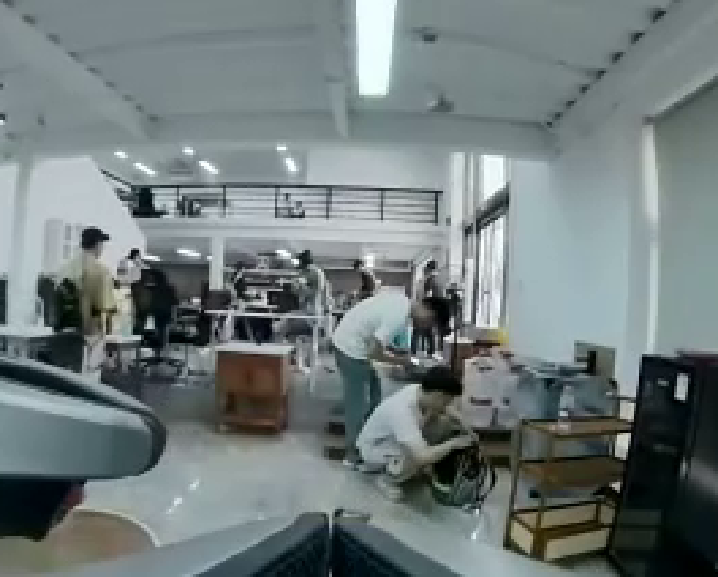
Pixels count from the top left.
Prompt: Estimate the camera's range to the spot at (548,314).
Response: 359.5 cm

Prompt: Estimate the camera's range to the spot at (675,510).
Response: 131.7 cm

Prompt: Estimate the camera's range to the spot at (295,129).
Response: 346.1 cm

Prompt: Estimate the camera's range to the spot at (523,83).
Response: 282.5 cm

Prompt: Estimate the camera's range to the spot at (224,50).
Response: 248.3 cm

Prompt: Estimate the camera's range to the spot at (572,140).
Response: 322.2 cm

